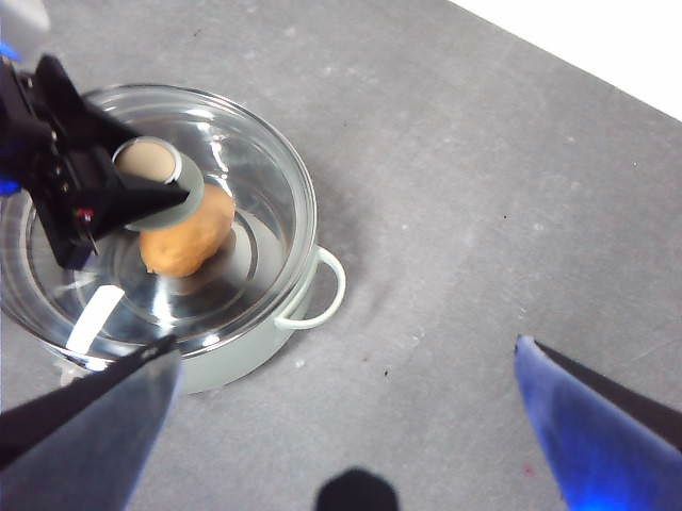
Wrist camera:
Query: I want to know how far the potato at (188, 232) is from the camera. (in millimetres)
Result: 406 mm.
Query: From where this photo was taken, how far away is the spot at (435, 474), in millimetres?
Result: 444 mm.
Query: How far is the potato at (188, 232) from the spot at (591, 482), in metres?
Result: 0.365 m.
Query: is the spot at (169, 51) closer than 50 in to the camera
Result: Yes.
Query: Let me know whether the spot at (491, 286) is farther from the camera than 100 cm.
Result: No.
